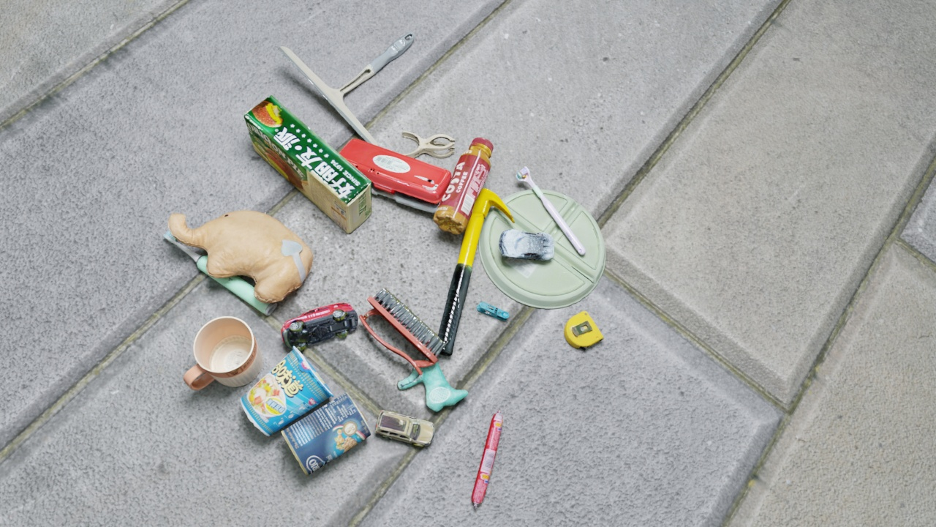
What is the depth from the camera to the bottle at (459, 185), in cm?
113.8
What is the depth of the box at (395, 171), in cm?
117.6
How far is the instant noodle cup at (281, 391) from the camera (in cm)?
99.5
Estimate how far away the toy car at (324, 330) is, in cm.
105.9
